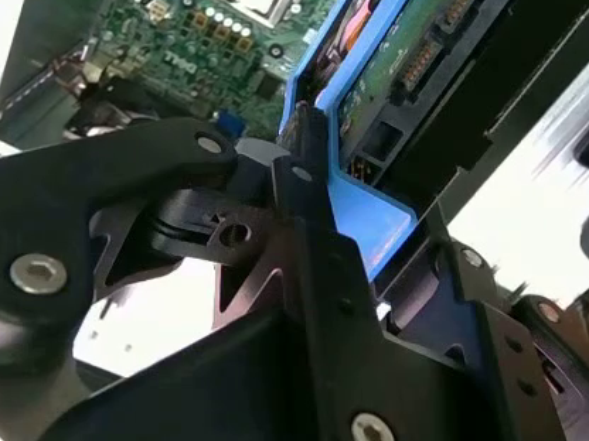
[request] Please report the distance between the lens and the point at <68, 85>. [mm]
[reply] That's 390 mm.
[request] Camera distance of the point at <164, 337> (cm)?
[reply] It's roughly 63.6 cm from the lens.
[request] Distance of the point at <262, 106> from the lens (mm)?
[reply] I'd estimate 458 mm.
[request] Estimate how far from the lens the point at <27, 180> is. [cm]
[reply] 8.2 cm or so.
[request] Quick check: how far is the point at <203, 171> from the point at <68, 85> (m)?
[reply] Best guess: 0.329 m.
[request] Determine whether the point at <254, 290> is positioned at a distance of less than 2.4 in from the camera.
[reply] no
